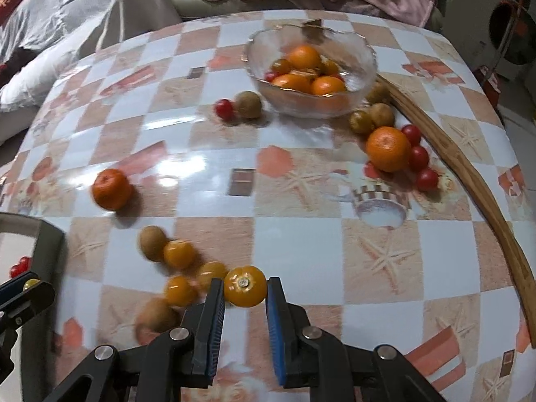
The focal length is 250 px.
If you packed items into a bag while scanning the picture left to right, would the yellow tomato at column 246, row 286 go in after the glossy red tomato at column 426, row 179?
Answer:
no
If you flipped this picture across its horizontal axis, on which side of the yellow tomato at column 246, row 286 would the tangerine at column 388, row 148 be: left or right?
Answer:
right
After turning the picture upside down, would the yellow tomato at column 246, row 286 end up nearer the top edge than the glossy red tomato at column 426, row 179?
Answer:
yes
Does hugging the left side of the frame give less or more clearance from the glossy red tomato at column 426, row 179 than hugging the right side?
Answer:
more
